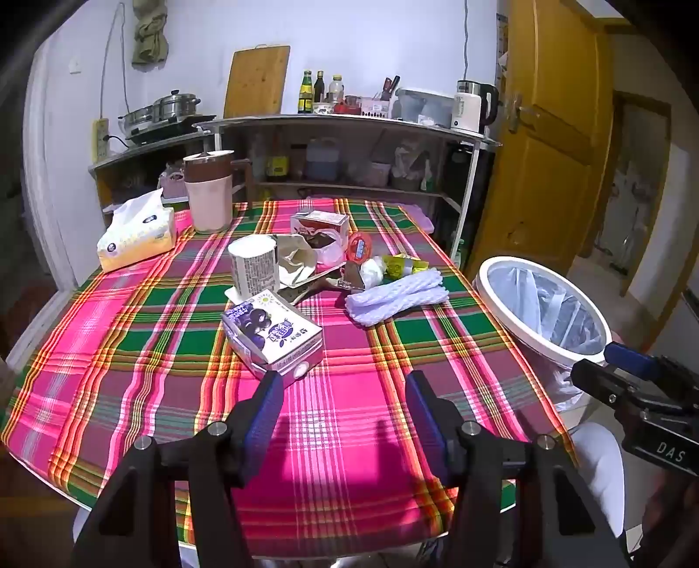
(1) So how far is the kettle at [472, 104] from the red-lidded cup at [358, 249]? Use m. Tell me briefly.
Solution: As the crow flies, the kettle at [472, 104] to the red-lidded cup at [358, 249] is 0.901 m.
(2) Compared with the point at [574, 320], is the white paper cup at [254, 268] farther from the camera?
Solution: no
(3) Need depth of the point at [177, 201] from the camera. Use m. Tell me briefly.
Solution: The point at [177, 201] sits 0.914 m from the camera.
